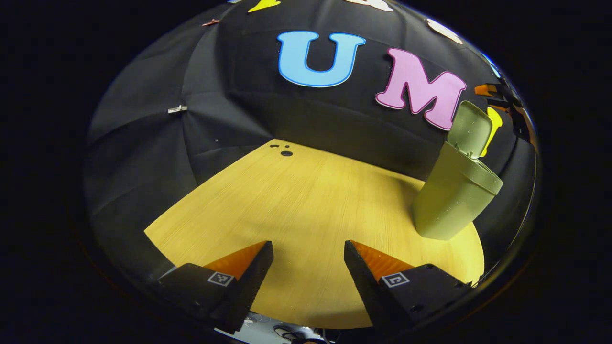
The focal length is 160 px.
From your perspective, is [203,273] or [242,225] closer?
[203,273]

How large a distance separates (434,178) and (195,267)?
55.5 centimetres

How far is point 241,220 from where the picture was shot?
333mm

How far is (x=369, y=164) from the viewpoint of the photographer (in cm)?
74.6

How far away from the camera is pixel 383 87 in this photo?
42.0 cm

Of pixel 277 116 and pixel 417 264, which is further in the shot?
pixel 277 116

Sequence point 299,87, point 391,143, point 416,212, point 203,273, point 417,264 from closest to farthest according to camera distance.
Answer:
point 203,273 < point 417,264 < point 416,212 < point 299,87 < point 391,143

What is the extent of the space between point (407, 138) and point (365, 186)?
298 mm

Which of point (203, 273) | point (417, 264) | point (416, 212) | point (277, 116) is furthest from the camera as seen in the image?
point (277, 116)

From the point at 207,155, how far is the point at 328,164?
2.062 ft

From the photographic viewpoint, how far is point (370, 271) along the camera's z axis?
0.284 ft

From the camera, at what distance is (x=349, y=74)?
42.7 centimetres

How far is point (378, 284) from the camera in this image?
0.223 ft

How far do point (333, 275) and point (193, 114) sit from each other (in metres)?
0.88

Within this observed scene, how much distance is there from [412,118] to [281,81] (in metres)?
0.56

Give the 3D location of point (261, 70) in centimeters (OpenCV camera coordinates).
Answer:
(-19.0, -52.1, 48.6)

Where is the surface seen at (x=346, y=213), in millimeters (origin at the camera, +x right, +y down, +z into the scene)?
(115, 118, 416)

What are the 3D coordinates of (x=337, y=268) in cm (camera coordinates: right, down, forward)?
(6.4, 21.4, 26.0)

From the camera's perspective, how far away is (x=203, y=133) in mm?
625

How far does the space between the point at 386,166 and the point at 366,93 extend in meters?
0.39

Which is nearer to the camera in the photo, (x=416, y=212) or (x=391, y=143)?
(x=416, y=212)

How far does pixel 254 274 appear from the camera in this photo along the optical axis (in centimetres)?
9.1

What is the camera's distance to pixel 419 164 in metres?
0.57
